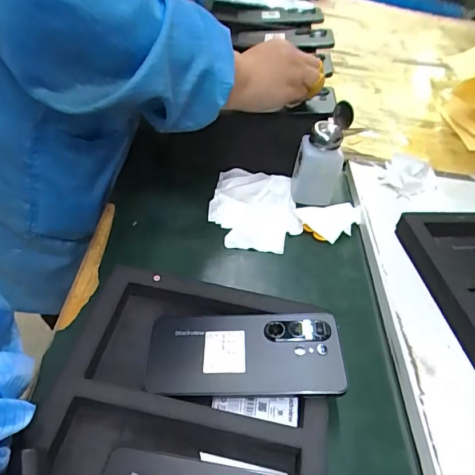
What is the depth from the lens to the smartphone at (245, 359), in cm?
36.2
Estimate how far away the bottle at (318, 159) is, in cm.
52.9
